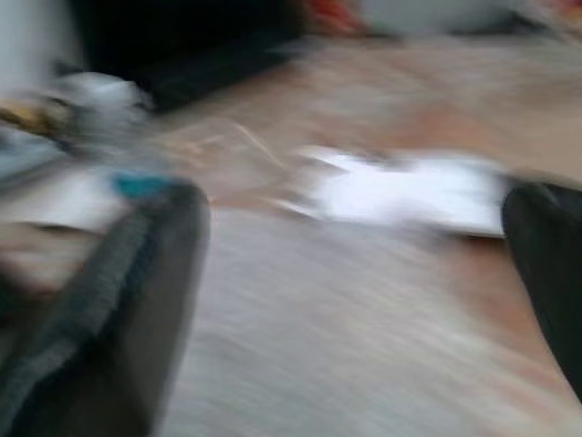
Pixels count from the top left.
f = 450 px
Operator: Give the 3D distance separating the spot at (393, 217) and the white packet at pixel (407, 196). Report lengths in centimeters.
Robot: 2.8
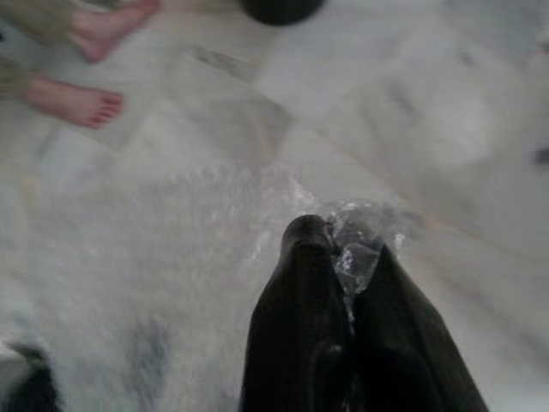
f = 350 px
Operator: Give the 3D distance separating the spot at (19, 163) and the marble floor at pixel (446, 112). Report lengths in centimeters.
Robot: 101.2
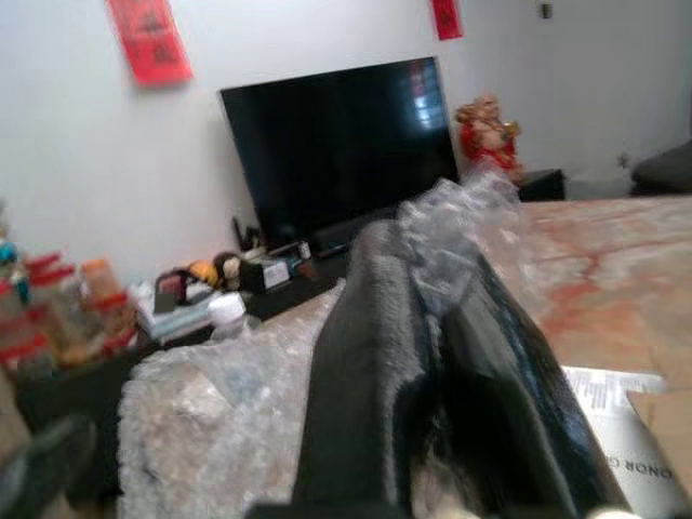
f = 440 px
Operator: Give the 3D distance separating the spot at (276, 267) and the spot at (674, 468). Report lengths in centimeters.
Robot: 119.2
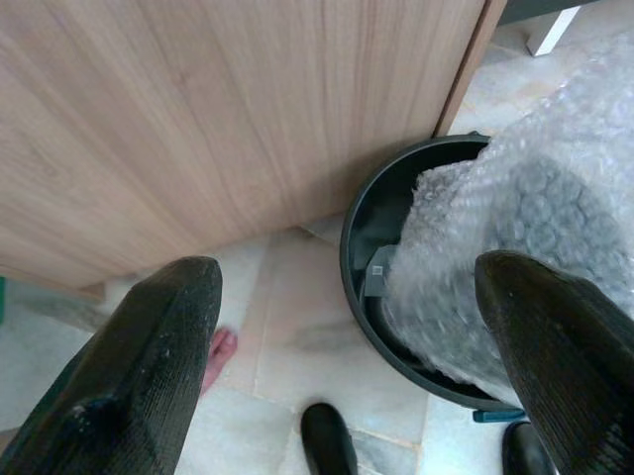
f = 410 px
Operator: Give the 3D distance separating the spot at (227, 78) and the spot at (267, 146). Report lengths in centimeters.
Robot: 10.6
